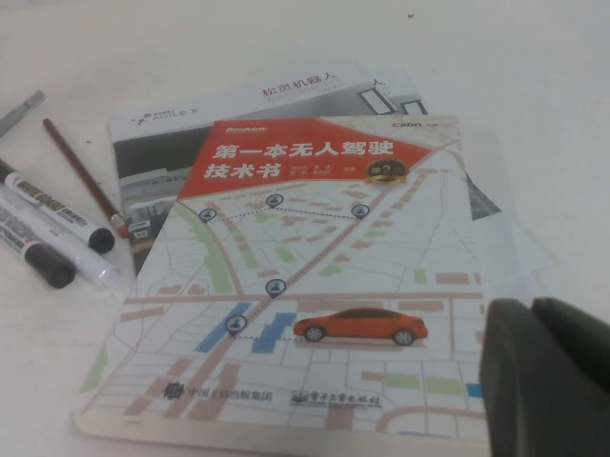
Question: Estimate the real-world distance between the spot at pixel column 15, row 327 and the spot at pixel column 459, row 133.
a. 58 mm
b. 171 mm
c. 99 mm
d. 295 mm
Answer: d

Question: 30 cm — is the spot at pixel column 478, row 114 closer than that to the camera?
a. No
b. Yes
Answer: a

